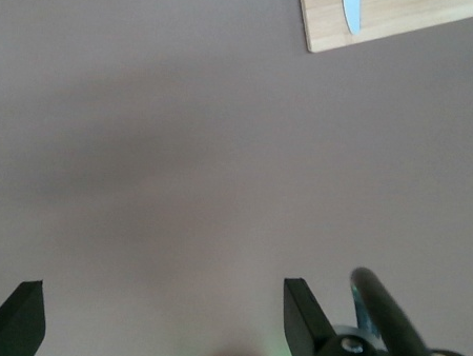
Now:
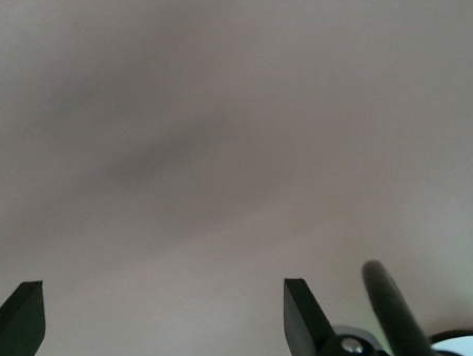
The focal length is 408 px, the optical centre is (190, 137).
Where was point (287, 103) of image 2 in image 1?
[145, 142]
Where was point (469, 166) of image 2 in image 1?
[258, 224]
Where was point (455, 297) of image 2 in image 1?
[240, 331]
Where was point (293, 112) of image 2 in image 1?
[148, 149]
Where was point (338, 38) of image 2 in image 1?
[186, 108]
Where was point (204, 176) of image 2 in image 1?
[76, 178]
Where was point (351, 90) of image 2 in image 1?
[189, 145]
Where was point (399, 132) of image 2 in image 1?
[216, 184]
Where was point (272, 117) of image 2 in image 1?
[133, 148]
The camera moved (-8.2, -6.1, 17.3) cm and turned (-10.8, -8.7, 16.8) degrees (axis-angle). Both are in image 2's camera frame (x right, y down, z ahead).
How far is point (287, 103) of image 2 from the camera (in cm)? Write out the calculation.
Same point in image 1: (145, 142)
Lens distortion: small
With the camera's turn undone = (145, 142) rotated by (10.8, 8.7, -16.8) degrees = (198, 69)
Shift in x = 198 - 287 = -89 px
Pixels from centre = 198 - 190 = 8 px
Depth = (focal length × move right - pixels from centre × move ahead) / shift = (408 × (-8.2) - 8 × 17.3) / (-89) = (-3345.6 - 138.4) / (-89) = -3484 / (-89) = 39.1 cm
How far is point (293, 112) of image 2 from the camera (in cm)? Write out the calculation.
Same point in image 1: (148, 149)
Lens distortion: small
With the camera's turn undone = (148, 149) rotated by (10.8, 8.7, -16.8) degrees = (203, 75)
Shift in x = 203 - 293 = -90 px
Pixels from centre = 203 - 190 = 13 px
Depth = (focal length × move right - pixels from centre × move ahead) / shift = (408 × (-8.2) - 13 × 17.3) / (-90) = (-3345.6 - 224.9) / (-90) = -3570.5 / (-90) = 39.7 cm
